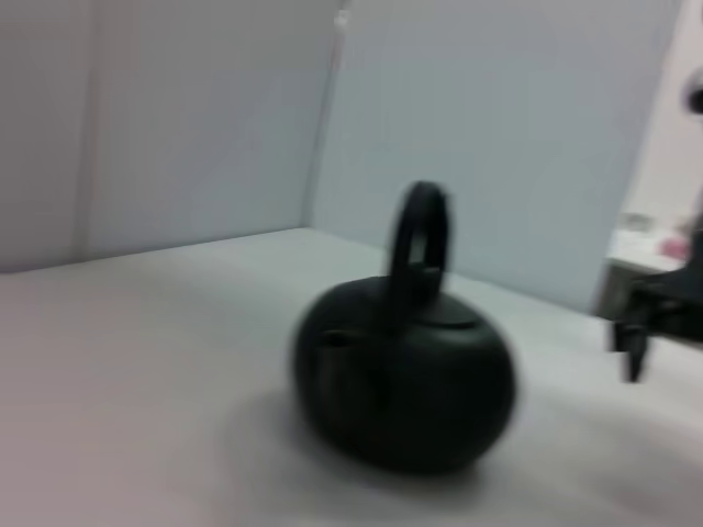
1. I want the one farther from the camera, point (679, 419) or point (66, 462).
point (679, 419)
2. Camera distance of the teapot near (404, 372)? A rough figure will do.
~0.33 m
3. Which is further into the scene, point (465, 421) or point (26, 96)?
point (26, 96)
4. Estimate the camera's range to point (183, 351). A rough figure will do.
~0.45 m
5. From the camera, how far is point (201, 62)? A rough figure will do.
~0.64 m
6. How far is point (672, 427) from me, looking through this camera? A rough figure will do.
~0.50 m
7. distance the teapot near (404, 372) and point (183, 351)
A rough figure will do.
~0.18 m
